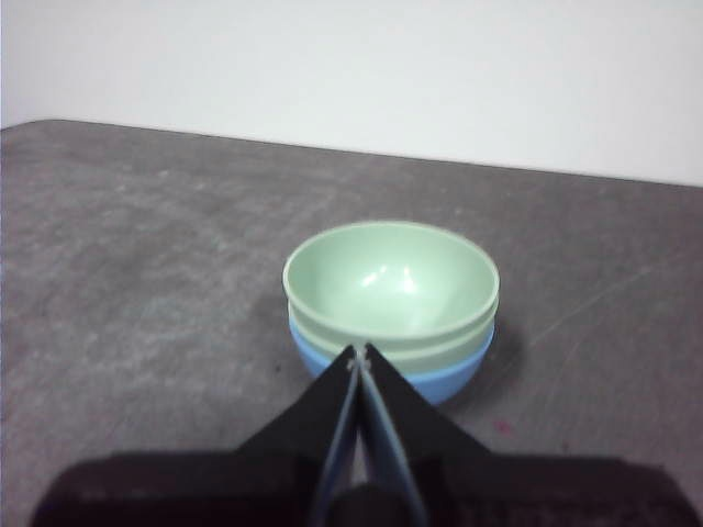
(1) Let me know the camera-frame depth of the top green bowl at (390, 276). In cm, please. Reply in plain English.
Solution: It's roughly 38.8 centimeters from the lens.
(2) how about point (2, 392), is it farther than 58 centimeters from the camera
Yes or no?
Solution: no
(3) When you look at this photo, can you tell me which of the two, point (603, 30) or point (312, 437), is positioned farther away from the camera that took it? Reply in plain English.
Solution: The more distant is point (603, 30).
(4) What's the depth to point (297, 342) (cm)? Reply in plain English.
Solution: About 30.6 centimeters.
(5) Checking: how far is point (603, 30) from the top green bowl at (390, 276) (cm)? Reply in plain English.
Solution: Approximately 49.8 centimeters.
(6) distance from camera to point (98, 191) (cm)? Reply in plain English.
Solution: Close to 64.5 centimeters.
